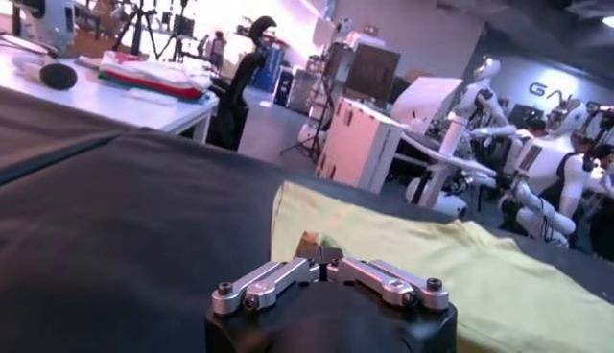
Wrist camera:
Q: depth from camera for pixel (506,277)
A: ~0.51 m
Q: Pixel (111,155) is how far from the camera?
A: ~0.48 m
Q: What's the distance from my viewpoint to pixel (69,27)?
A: ~2.19 m
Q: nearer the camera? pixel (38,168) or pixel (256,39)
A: Pixel (38,168)
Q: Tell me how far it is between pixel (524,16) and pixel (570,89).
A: ~1.73 m
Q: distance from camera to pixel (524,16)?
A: ~5.89 m
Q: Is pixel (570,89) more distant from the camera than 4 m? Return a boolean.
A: True
